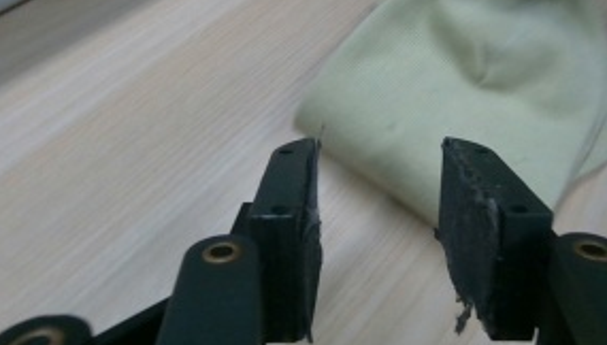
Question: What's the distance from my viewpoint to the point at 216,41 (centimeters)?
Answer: 17.8

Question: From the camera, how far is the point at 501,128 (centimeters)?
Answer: 14.1

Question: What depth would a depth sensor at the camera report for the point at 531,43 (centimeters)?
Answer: 14.5

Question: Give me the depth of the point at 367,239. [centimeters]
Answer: 14.6

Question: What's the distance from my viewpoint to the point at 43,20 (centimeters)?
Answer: 18.1

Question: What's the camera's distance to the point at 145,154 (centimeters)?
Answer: 15.8

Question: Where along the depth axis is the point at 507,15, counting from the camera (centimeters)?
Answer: 14.7

